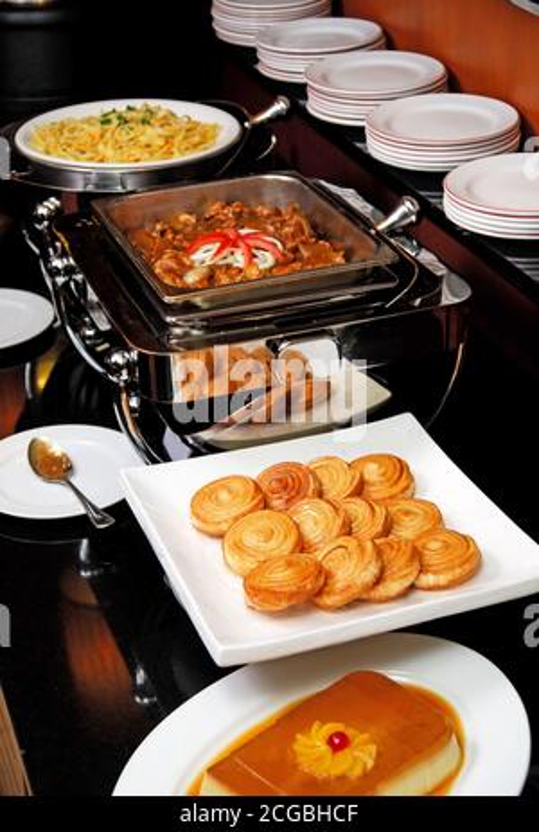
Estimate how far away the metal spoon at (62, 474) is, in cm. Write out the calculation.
Opposite edges: (28, 444), (114, 521)
Actual span across the line of sight: about 16.5 cm
Span in pixels = sqrt((114 - 28)^2 + (521 - 444)^2) = 115 px
Focal length: about 2100 px
Distance = focal length * actual span / span in pixels = 2100 * 16.5 / 115 = 301.3 cm
